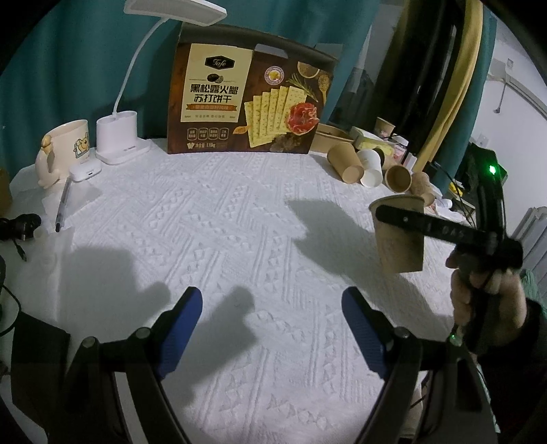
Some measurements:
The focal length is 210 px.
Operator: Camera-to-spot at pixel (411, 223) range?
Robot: 6.8 inches
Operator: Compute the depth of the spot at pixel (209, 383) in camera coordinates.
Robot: 4.9 inches
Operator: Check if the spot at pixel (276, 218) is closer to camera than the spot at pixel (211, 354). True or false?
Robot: False
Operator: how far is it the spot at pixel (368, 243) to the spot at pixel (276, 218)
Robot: 5.7 inches
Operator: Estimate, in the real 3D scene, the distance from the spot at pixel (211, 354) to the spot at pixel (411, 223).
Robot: 8.4 inches
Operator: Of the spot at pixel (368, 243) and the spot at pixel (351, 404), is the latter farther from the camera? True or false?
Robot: False
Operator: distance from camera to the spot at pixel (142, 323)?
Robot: 5.5 inches
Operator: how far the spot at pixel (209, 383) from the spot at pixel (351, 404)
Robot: 4.8 inches
